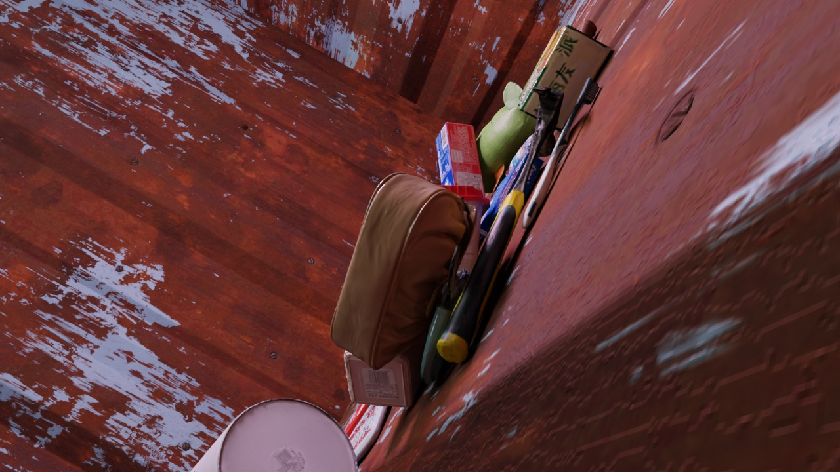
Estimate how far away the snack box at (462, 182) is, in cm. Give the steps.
Edges: (454, 122), (476, 232)
Actual span across the line of sight ≈ 19.0 cm
Span in the image = √((476 - 454)² + (232 - 122)²) = 112 px
Focal length ≈ 600 px
Distance from the camera = focal length × actual span / span in the image = 600 × 19.0 / 112 = 101.8 cm
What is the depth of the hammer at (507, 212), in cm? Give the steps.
Edges: (554, 89), (450, 362)
Actual span across the line of sight ≈ 29.5 cm
Span in the image = √((554 - 450)² + (362 - 89)²) = 292 px
Distance from the camera = focal length × actual span / span in the image = 600 × 29.5 / 292 = 60.6 cm
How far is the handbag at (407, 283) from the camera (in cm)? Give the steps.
Edges: (438, 184), (368, 366)
Actual span across the line of sight ≈ 20.7 cm
Span in the image = √((438 - 368)² + (366 - 184)²) = 195 px
Distance from the camera = focal length × actual span / span in the image = 600 × 20.7 / 195 = 63.7 cm
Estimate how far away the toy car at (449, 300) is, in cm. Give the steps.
Edges: (462, 269), (430, 339)
Actual span across the line of sight ≈ 9.2 cm
Span in the image = √((462 - 430)² + (339 - 269)²) = 77 px
Distance from the camera = focal length × actual span / span in the image = 600 × 9.2 / 77 = 71.7 cm
